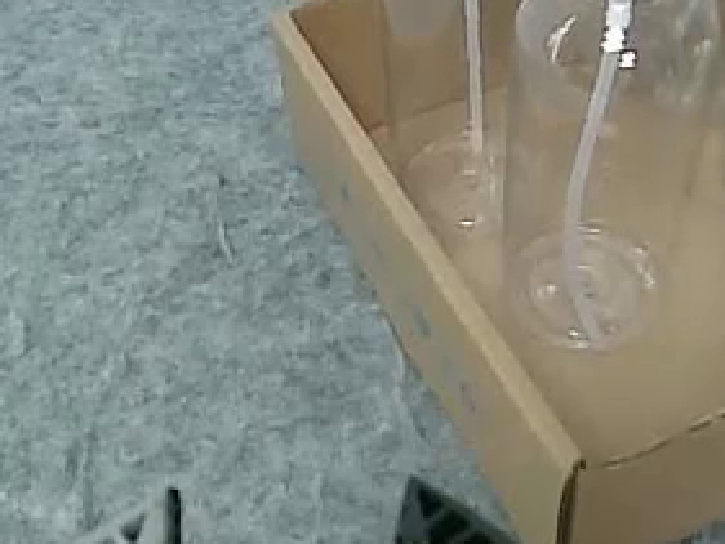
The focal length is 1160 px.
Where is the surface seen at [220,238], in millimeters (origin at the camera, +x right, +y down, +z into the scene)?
(-44, -10, 359)

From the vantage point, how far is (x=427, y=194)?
0.35 m

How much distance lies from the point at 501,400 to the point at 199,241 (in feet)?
0.47

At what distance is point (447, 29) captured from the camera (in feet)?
1.06

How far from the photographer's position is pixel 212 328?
1.091 feet

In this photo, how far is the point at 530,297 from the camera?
31.4 centimetres

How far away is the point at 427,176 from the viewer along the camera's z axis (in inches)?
14.00

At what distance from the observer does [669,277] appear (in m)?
0.32

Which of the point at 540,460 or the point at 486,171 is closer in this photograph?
the point at 540,460

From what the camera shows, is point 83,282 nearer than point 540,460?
No

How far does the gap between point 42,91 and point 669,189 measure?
233 millimetres

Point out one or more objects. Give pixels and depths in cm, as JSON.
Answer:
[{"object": "box", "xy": [465, 351], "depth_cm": 26.1}]

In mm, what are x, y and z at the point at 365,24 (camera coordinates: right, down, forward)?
(1, -75, 357)

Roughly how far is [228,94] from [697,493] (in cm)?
22.3

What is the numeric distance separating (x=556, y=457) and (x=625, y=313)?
92 mm

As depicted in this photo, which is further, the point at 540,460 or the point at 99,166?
the point at 99,166

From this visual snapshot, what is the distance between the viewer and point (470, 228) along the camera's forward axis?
343 mm

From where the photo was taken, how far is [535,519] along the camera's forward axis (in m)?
0.25
